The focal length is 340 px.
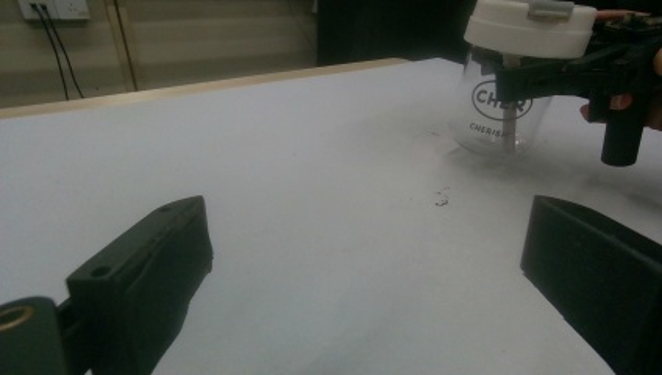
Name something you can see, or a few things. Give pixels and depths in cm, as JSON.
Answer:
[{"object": "jar", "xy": [489, 110], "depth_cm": 28.1}]

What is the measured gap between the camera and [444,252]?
21.7 centimetres

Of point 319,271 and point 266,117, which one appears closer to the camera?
point 319,271

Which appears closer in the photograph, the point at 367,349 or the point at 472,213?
the point at 367,349

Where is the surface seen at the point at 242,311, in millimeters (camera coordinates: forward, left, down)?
(168, 44, 61)

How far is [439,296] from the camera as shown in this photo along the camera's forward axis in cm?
18.8

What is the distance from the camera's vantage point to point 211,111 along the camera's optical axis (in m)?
0.367

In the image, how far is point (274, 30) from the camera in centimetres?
168.6

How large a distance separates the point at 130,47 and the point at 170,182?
1.377 meters

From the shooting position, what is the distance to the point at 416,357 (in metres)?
0.158

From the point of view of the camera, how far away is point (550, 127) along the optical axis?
0.415m

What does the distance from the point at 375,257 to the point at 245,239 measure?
0.080 m

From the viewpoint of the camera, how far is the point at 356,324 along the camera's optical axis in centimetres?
16.9

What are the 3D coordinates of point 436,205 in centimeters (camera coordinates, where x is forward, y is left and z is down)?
(25.9, -8.0, 1.3)

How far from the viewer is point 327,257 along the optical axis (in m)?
0.202

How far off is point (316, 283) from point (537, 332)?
4.64 inches

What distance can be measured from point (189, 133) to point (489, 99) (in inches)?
10.58

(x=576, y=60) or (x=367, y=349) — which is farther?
(x=576, y=60)
